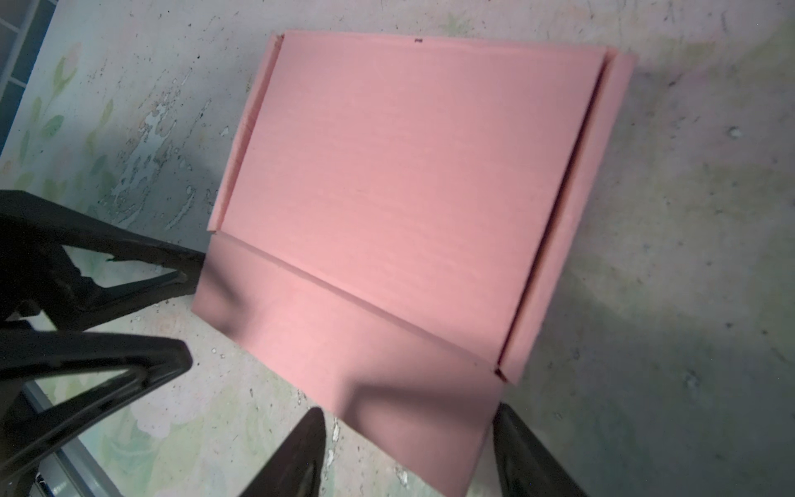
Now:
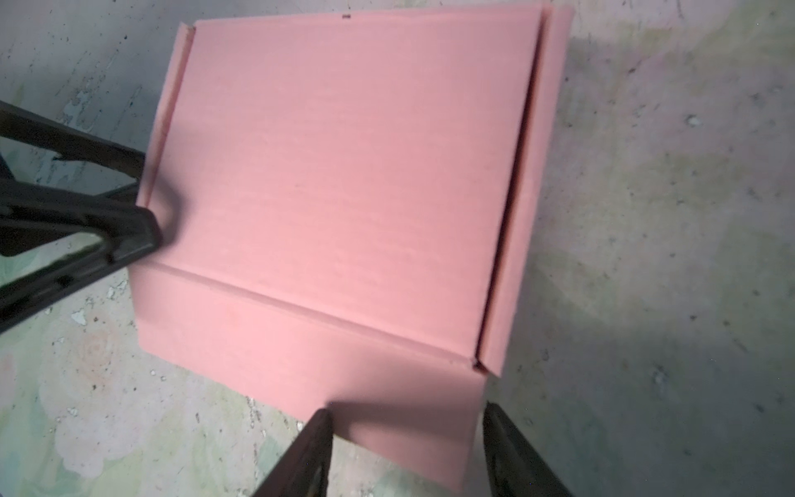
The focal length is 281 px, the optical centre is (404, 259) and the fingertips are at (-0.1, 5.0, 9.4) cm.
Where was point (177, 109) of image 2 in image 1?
[263, 108]
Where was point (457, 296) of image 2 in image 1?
[488, 309]
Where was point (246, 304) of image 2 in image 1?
[307, 284]
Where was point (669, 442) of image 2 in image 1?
[701, 445]
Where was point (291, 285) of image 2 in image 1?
[346, 276]
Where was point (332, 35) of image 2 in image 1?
[405, 56]
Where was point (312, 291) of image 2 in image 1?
[365, 282]
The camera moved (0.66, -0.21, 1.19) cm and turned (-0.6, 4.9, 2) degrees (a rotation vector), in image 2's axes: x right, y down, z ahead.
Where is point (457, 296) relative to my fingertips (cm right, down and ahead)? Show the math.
Match in image 1: (488, 309)
Lens distortion: small
Corrected for the turn = (488, 309) rotated by (0.6, -4.9, -2) degrees = (464, 302)
Parallax in x = 464 - 457 = 7 px, too small to triangulate
Estimated depth ≈ 8.0 cm
Right of the camera = (x - centre x) · depth / focal length = (457 - 404) · 8.0 / 281 = 1.5 cm
Down from the camera = (y - centre y) · depth / focal length = (296 - 259) · 8.0 / 281 = 1.1 cm
From the fingertips = (right, down, depth) - fingertips = (1.5, 1.1, 8.0) - (-0.1, 5.0, 9.4) = (1.6, -3.9, -1.4) cm
Between the fingers? no
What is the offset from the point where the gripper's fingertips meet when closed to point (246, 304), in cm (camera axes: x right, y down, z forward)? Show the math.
Match in image 1: (307, 284)
Lens distortion: small
Corrected for the turn = (307, 284) rotated by (0.6, -4.9, -2) degrees = (280, 286)
Parallax in x = 280 - 246 = 34 px
Pixels from centre = 280 - 404 = -124 px
Depth = (focal length · move right - pixels from centre · move ahead) / parallax = (281 · 0.66 - (-124) · 1.19) / 34 = (185.46 - (-147.56)) / 34 = 333.02 / 34 = 9.8 cm
Right of the camera = (x - centre x) · depth / focal length = (246 - 404) · 9.8 / 281 = -5.5 cm
Down from the camera = (y - centre y) · depth / focal length = (304 - 259) · 9.8 / 281 = 1.6 cm
From the fingertips = (right, down, depth) - fingertips = (-5.5, 1.6, 9.8) - (-0.1, 5.0, 9.4) = (-5.4, -3.4, 0.4) cm
Between the fingers? no
